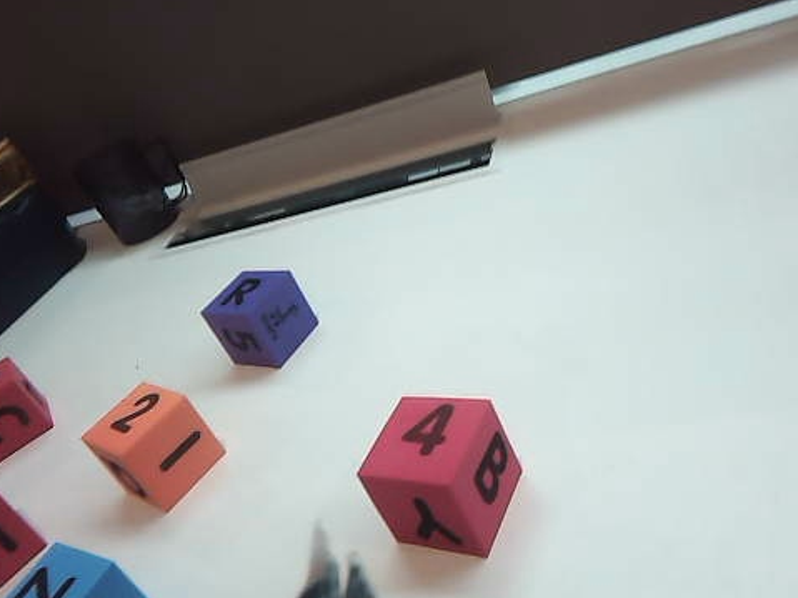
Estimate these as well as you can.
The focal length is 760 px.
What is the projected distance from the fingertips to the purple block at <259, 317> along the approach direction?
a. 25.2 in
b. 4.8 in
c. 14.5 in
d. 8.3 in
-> c. 14.5 in
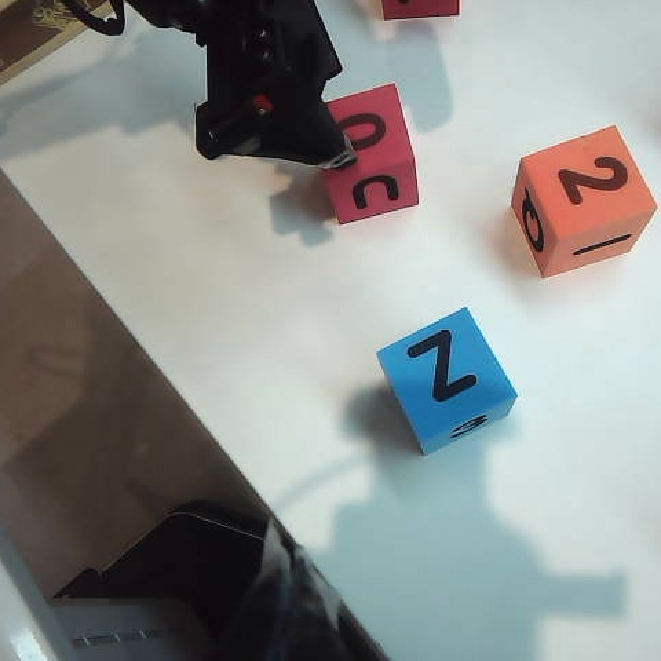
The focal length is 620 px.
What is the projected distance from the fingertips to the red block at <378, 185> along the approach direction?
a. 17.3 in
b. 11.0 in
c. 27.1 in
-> b. 11.0 in
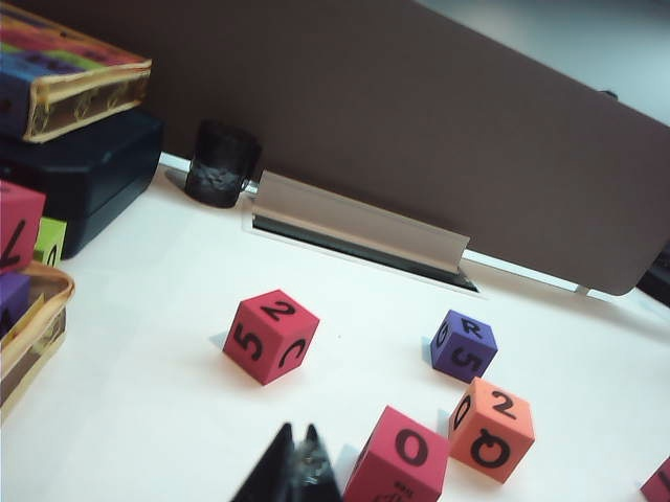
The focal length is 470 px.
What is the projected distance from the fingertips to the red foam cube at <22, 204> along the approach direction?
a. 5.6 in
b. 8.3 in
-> b. 8.3 in
